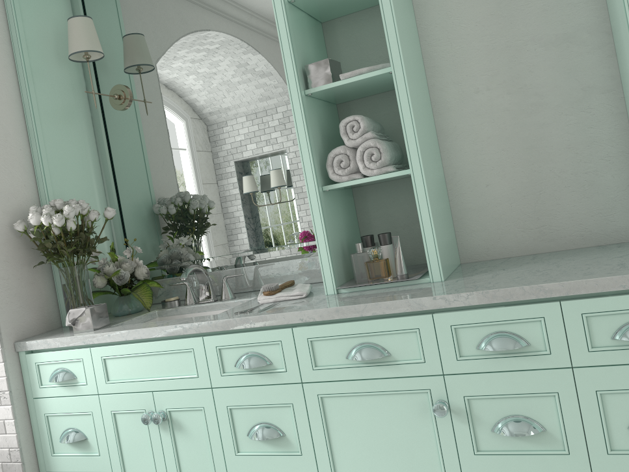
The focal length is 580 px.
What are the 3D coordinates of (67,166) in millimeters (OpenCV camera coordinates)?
(-1346, -377, 3119)

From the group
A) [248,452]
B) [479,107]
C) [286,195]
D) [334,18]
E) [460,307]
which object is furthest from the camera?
[286,195]

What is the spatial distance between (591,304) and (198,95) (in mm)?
2181

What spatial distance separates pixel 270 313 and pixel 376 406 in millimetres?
513

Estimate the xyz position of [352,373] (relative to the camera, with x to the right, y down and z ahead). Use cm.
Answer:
(14, 50, 211)

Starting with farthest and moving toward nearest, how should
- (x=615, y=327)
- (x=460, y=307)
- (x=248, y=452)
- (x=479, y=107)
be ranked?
1. (x=479, y=107)
2. (x=248, y=452)
3. (x=460, y=307)
4. (x=615, y=327)

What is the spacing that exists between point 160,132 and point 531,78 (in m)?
1.94

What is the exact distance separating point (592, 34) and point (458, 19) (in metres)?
0.55

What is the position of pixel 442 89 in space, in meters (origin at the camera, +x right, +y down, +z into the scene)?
(0.58, -0.66, 2.58)

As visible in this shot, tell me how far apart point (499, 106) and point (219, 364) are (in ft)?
5.29

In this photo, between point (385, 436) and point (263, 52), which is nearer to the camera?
point (385, 436)

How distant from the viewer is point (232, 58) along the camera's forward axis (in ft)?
9.72

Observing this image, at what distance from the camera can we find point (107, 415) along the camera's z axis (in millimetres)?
2581

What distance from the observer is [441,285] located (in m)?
2.16

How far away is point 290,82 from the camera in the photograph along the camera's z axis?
7.83 ft

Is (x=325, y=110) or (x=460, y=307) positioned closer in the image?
(x=460, y=307)

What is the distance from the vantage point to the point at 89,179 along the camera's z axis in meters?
3.26

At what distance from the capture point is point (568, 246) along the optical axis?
246 cm

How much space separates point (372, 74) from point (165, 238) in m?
1.58

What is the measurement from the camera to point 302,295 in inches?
97.3

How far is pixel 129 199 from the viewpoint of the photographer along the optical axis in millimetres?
3309

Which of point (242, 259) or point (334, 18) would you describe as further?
point (242, 259)

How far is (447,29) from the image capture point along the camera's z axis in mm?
2544
